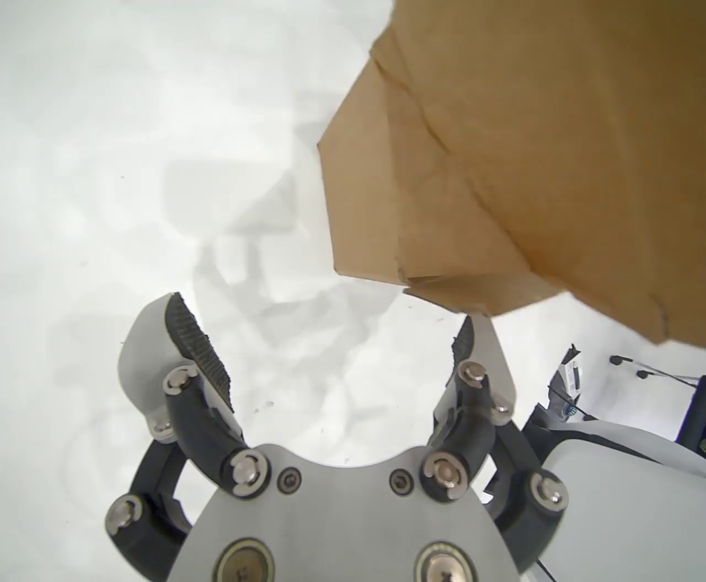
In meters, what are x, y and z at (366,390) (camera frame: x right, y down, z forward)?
(0.018, 0.069, 0.196)

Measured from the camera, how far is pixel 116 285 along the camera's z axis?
0.449 feet

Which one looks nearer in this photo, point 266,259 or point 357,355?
point 266,259

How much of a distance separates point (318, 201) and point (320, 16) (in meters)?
0.115

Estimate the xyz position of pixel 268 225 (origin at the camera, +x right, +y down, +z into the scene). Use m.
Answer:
(-0.045, -0.044, 0.159)

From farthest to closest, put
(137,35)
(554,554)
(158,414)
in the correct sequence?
(554,554) → (137,35) → (158,414)

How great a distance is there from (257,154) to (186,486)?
8.32 inches

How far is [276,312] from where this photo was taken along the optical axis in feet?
0.549

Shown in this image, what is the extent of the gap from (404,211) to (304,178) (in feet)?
0.302

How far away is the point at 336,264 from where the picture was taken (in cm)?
17.0

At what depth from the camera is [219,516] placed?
0.053 metres

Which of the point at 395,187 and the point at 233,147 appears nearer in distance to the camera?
the point at 395,187

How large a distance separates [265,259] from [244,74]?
4.18 inches

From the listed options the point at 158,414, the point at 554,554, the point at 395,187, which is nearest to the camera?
the point at 158,414

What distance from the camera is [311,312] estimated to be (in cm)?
17.5

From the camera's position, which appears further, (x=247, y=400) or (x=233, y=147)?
(x=247, y=400)

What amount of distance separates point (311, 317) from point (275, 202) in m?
0.075

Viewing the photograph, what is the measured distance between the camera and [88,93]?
4.76 inches

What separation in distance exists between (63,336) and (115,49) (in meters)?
0.153

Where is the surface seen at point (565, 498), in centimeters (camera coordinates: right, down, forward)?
(5.9, 5.3, 6.4)

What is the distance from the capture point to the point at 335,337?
0.600ft

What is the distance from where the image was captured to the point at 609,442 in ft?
0.922

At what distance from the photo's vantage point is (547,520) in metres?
0.059
